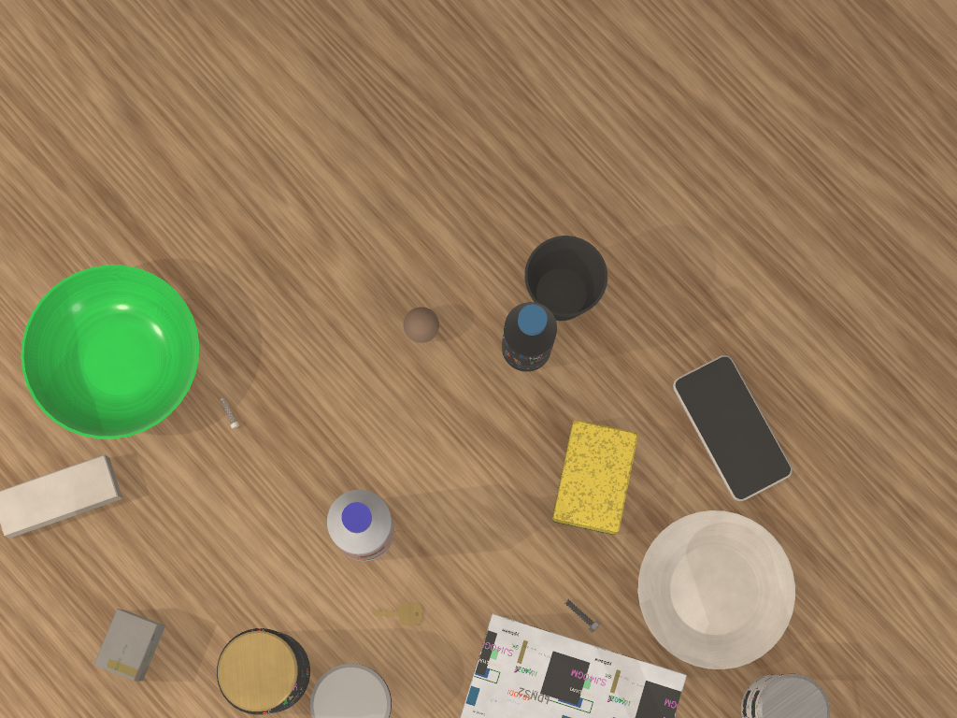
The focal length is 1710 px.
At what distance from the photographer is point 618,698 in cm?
177.1

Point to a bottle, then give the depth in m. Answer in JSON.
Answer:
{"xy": [528, 337], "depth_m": 1.775}

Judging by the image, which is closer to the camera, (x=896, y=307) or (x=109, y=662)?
(x=109, y=662)

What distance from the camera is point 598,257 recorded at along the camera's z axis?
6.043 ft

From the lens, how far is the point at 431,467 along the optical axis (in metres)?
1.879

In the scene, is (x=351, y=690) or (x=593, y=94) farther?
(x=593, y=94)

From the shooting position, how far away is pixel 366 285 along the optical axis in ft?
6.288

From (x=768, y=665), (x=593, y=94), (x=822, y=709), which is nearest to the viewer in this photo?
(x=822, y=709)

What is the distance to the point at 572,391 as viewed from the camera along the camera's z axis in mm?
1897

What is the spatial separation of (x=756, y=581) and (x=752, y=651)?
7.7 cm

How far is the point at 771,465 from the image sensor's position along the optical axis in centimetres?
187.7

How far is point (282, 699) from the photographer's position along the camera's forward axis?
67.02 inches

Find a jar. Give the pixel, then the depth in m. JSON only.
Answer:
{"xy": [263, 671], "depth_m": 1.706}

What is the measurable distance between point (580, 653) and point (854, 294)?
514 millimetres

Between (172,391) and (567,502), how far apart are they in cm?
44.8

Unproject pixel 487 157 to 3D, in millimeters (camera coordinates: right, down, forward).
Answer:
(10, -229, 1947)

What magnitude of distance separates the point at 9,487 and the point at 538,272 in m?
0.620

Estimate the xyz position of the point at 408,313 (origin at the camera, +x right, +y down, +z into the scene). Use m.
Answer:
(-0.077, -0.050, 1.880)

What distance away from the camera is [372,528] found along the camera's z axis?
1.733 metres
